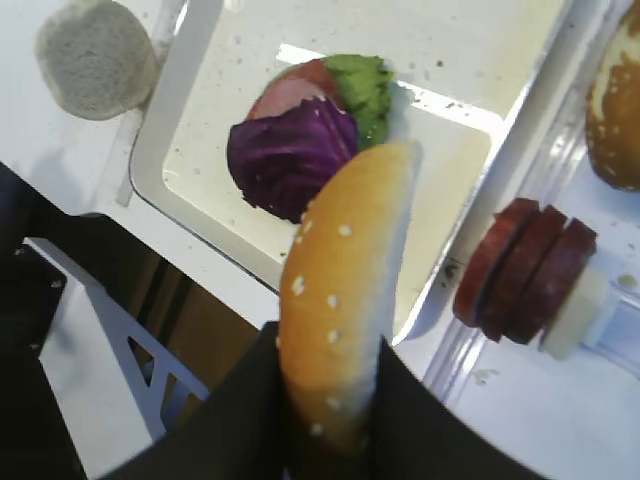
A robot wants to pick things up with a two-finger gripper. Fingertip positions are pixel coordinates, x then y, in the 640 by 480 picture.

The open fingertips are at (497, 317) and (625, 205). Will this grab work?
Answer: No

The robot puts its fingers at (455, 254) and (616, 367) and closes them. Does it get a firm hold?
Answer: Yes

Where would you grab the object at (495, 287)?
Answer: [[493, 189], [589, 371]]

